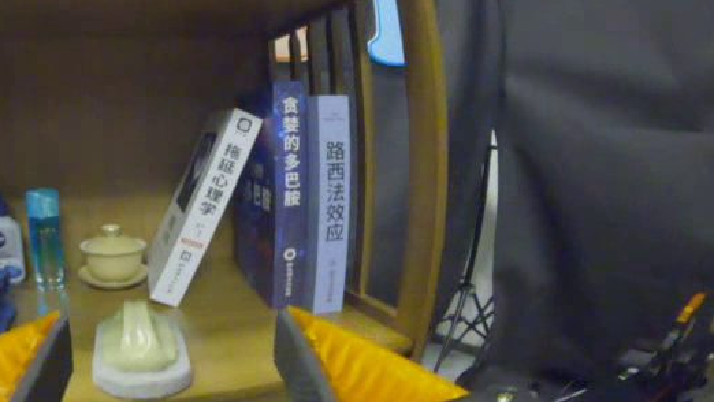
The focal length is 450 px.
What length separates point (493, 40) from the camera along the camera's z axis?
1.077m

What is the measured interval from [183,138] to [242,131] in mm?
181

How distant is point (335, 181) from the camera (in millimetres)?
435

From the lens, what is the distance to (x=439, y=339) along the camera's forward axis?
141.3 centimetres

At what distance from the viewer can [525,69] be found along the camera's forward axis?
1.037 m

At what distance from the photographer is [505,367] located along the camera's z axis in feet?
3.926

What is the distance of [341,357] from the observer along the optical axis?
0.124 metres

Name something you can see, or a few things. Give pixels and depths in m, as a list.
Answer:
- pale soap dish (142,347): 0.280 m
- lidded cup (114,255): 0.451 m
- counter (235,342): 0.387 m

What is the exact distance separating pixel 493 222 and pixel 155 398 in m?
1.136

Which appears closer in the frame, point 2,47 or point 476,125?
point 2,47

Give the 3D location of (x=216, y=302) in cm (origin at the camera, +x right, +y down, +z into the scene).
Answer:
(-14.8, 13.3, 47.2)

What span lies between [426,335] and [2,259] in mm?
484

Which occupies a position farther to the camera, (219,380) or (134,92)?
(134,92)

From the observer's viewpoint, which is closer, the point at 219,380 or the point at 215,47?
the point at 219,380

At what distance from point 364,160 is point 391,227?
1.694 feet

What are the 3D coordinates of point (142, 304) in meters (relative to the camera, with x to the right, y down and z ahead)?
(-0.166, 0.102, 0.328)

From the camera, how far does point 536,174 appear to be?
3.515 feet

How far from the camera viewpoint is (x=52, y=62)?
459 mm
